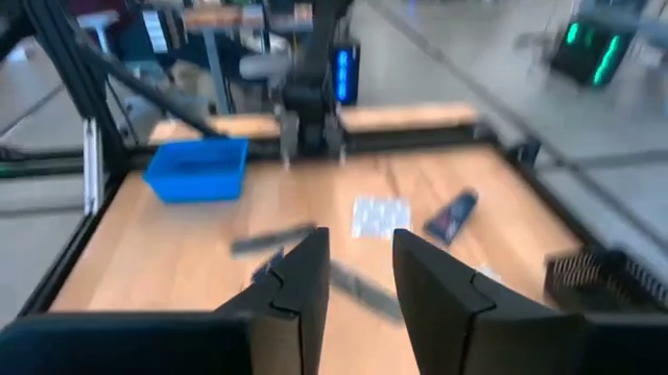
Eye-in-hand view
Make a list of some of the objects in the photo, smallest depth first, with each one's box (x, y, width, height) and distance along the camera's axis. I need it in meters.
1. black mesh basket: [545, 250, 123, 62]; 0.429 m
2. small dark blue object: [424, 190, 53, 56]; 0.504 m
3. small white object: [352, 197, 58, 43]; 0.535 m
4. blue plastic bin: [144, 139, 104, 64]; 0.592 m
5. black computer tower: [549, 17, 86, 71]; 3.039 m

